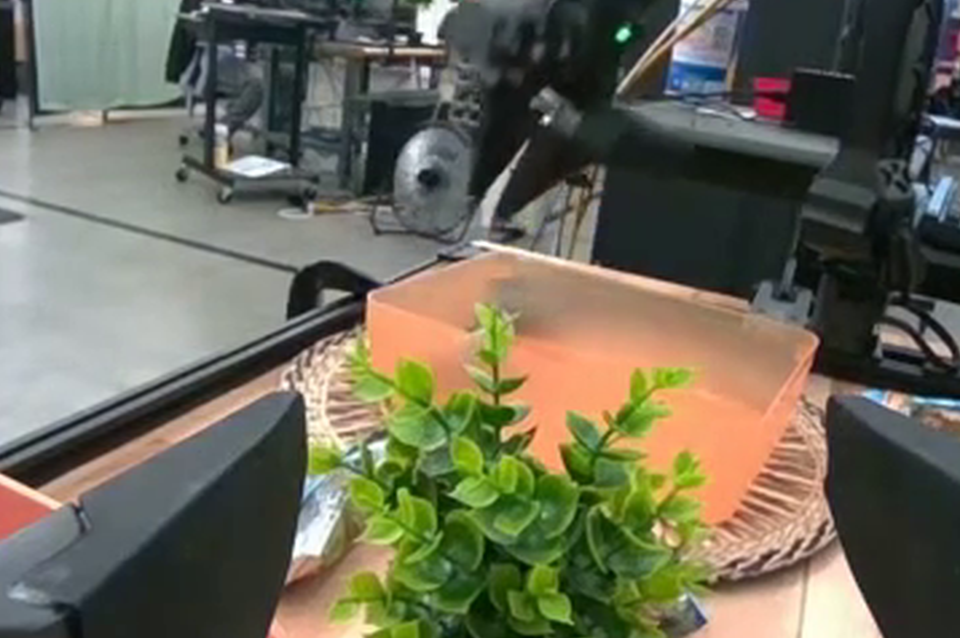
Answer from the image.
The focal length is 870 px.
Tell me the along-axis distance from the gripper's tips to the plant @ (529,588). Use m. 0.081 meters.
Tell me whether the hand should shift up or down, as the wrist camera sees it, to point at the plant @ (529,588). Down, in the image.
